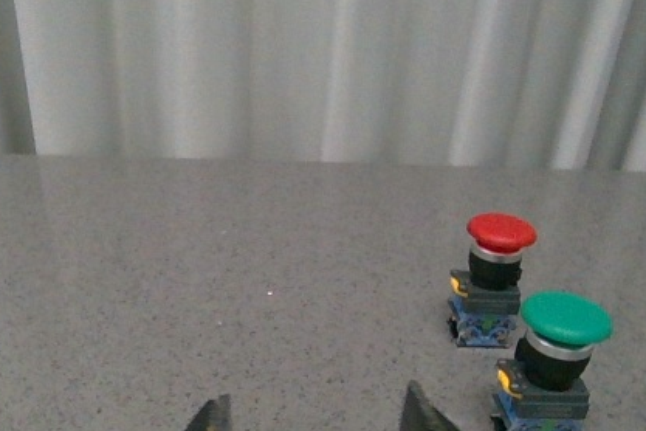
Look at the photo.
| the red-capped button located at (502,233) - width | 3.7 cm |
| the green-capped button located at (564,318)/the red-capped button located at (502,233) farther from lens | the red-capped button |
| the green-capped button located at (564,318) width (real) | 3.7 cm |
